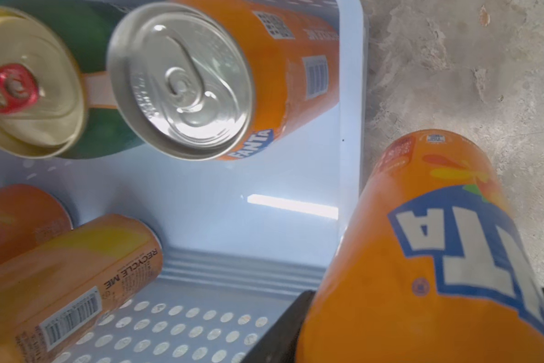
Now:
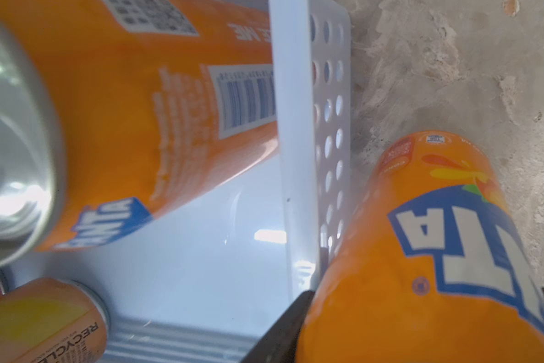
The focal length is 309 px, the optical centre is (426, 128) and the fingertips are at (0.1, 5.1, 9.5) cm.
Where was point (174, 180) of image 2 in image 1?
[287, 121]
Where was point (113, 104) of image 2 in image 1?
[272, 78]
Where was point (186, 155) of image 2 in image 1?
[293, 108]
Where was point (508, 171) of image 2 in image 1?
[479, 137]
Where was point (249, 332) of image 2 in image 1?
[281, 258]
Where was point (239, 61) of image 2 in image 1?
[312, 53]
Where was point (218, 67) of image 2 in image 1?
[305, 58]
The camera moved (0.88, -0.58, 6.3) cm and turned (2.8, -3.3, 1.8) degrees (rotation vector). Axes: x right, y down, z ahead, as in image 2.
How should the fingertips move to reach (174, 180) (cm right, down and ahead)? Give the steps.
Match in image 1: (287, 121)
Lens distortion: small
With the camera's turn undone = (287, 121) rotated by (-2.8, 3.3, -1.8) degrees = (308, 140)
Disparity in x = 308 - 174 = 134 px
Pixels from centre = 308 - 426 = -118 px
Depth = (focal length * move right - pixels from centre * move ahead) / disparity = (309 * 0.88 - (-118) * 6.3) / 134 = (271.92 - (-743.4)) / 134 = 1015.32 / 134 = 7.6 cm
Right of the camera = (x - centre x) * depth / focal length = (174 - 426) * 7.6 / 309 = -6.2 cm
Down from the camera = (y - centre y) * depth / focal length = (180 - 128) * 7.6 / 309 = 1.3 cm
Offset = (right, down, depth) - fingertips = (-6.2, 1.3, 7.6) - (0.1, 5.1, 9.5) = (-6.3, -3.8, -1.9) cm
Would closing now pinch that exact spot? no
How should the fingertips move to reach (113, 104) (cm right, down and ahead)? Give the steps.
Match in image 1: (272, 78)
Lens distortion: small
With the camera's turn undone = (272, 78) rotated by (-2.8, 3.3, -1.8) degrees = (293, 99)
Disparity in x = 293 - 113 = 180 px
Pixels from centre = 293 - 426 = -133 px
Depth = (focal length * move right - pixels from centre * move ahead) / disparity = (309 * 0.88 - (-133) * 6.3) / 180 = (271.92 - (-837.9)) / 180 = 1109.82 / 180 = 6.2 cm
Right of the camera = (x - centre x) * depth / focal length = (113 - 426) * 6.2 / 309 = -6.3 cm
Down from the camera = (y - centre y) * depth / focal length = (104 - 128) * 6.2 / 309 = -0.5 cm
Offset = (right, down, depth) - fingertips = (-6.3, -0.5, 6.2) - (0.1, 5.1, 9.5) = (-6.4, -5.6, -3.3) cm
Would closing now pinch that exact spot? no
